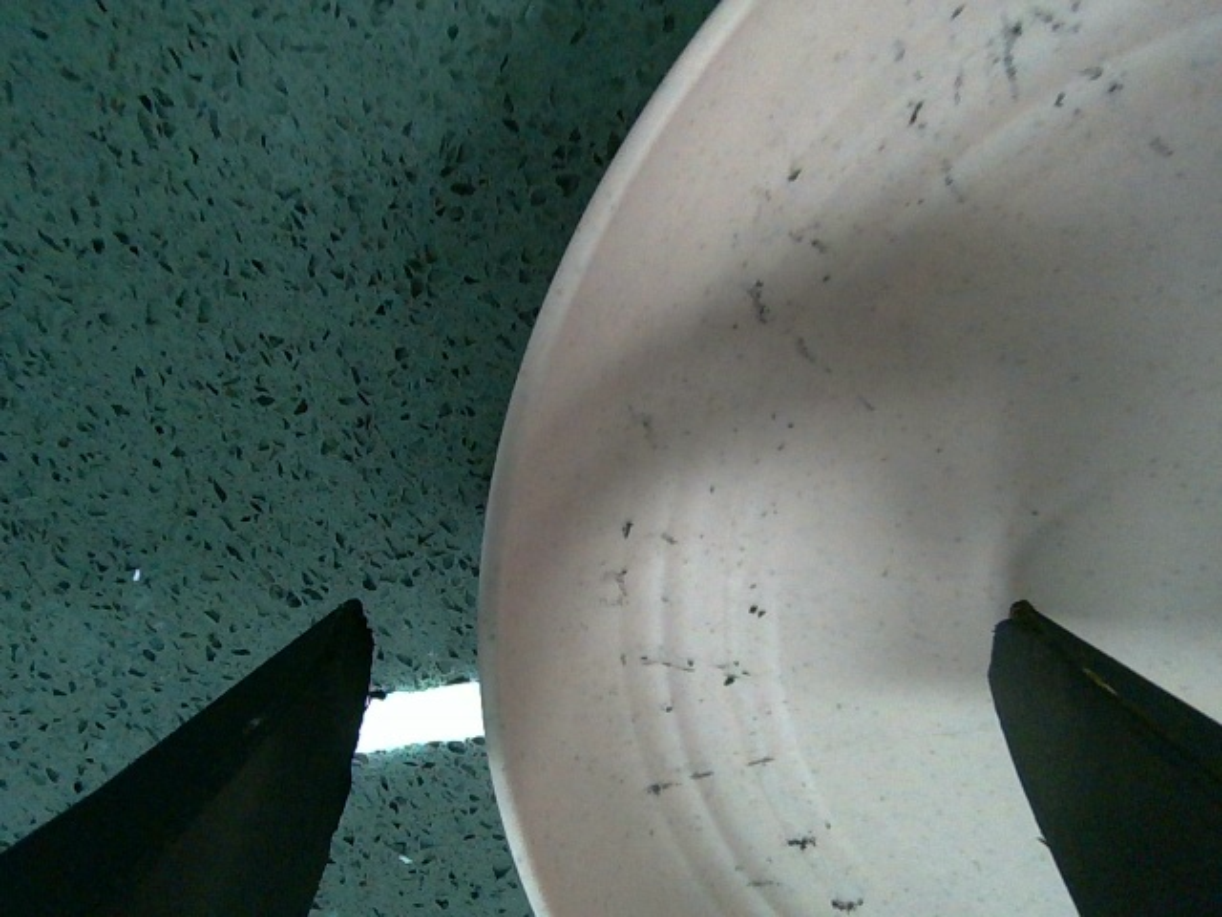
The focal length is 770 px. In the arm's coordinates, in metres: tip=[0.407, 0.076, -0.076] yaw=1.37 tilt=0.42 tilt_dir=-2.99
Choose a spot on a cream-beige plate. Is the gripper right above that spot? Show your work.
Cream-beige plate: pixel (871, 377)
Where the gripper would land: (681, 605)
Gap right in the picture ~ 0.025 m
Gap up in the picture ~ 0.034 m
Picture right, in the arm's axes = (cos(yaw), sin(yaw)) = (cos(1.37), sin(1.37)) = (0.199, 0.980)
Picture up, in the arm's axes = (-sin(yaw), cos(yaw)) = (-0.980, 0.199)
Move = gap right * picture right + gap up * picture up = 0.025 * (0.199, 0.980) + 0.034 * (-0.980, 0.199) = (-0.028, 0.031) m
Goal = tip + move = (0.407, 0.076) + (-0.028, 0.031) = (0.379, 0.107) m
Distance to move = sqrt((-0.028)**2 + 0.031**2) = 0.042 m
Lined up (within 0.02 m)? 0.042 >= 0.02, so no
